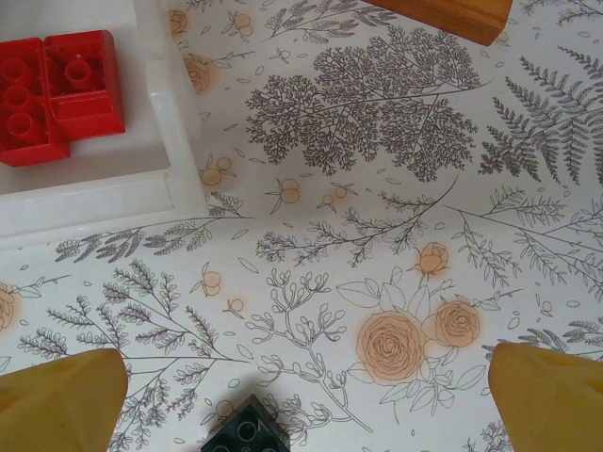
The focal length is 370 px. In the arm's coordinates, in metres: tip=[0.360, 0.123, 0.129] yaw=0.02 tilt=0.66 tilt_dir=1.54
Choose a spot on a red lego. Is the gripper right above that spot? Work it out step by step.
Red lego: at (59, 82)
Spot straight below the gripper: (299, 334)
Error right in the image ~ -0.130 m
Error up in the image ~ 0.139 m
Image right, in the arm's axes = (cos(yaw), sin(yaw)) = (cos(0.02), sin(0.02)) = (1.000, 0.020)
Image up, in the arm's axes = (-sin(yaw), cos(yaw)) = (-0.020, 1.000)
Move = error right * image right + error up * image up = -0.130 * (1.000, 0.020) + 0.139 * (-0.020, 1.000) = (-0.133, 0.136) m
Target = tip + move = (0.360, 0.123) + (-0.133, 0.136) = (0.227, 0.259) m
Length of the move = sqrt((-0.133)**2 + 0.136**2) = 0.190 m
Lined up (within 0.02 m)? 0.190 >= 0.02, so no
